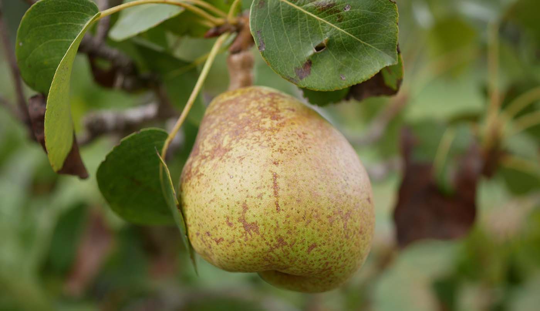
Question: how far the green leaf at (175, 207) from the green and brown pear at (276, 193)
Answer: about 4.1 centimeters

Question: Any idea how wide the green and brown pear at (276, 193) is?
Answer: about 6.6 centimeters

